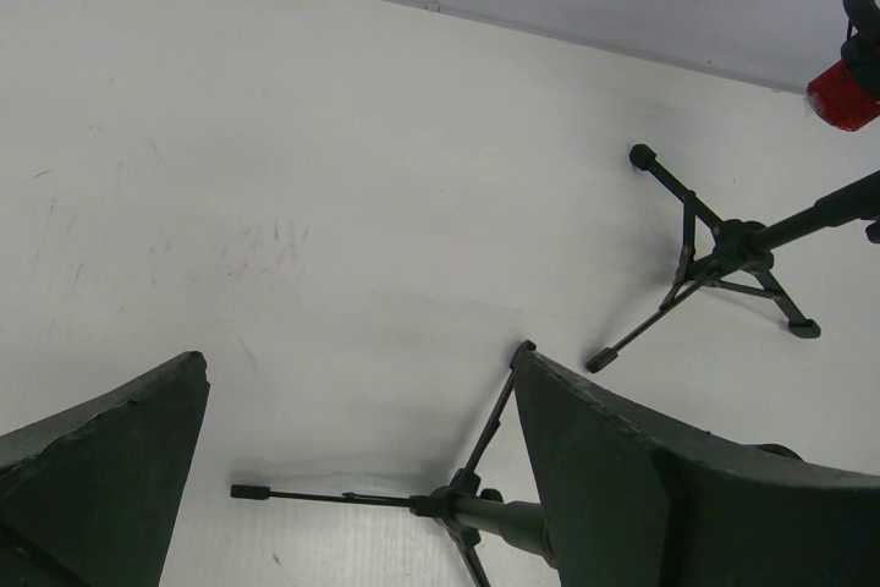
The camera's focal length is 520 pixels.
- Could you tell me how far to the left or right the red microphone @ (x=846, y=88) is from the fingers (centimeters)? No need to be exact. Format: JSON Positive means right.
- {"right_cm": 27}
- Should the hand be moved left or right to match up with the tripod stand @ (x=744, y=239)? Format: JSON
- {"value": "right"}
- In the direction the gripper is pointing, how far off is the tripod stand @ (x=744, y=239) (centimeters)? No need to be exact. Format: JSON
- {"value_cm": 16}
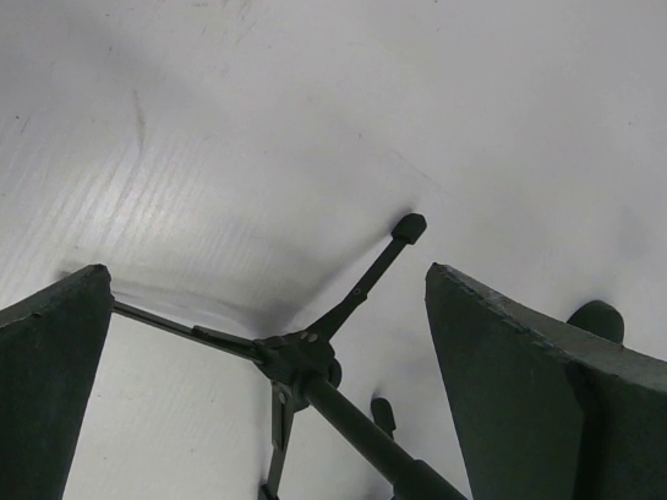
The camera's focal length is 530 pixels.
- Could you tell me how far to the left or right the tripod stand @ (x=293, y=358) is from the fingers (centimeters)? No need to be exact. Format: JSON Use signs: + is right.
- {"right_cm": 1}
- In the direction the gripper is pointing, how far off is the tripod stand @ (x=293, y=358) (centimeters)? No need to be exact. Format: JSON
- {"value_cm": 4}
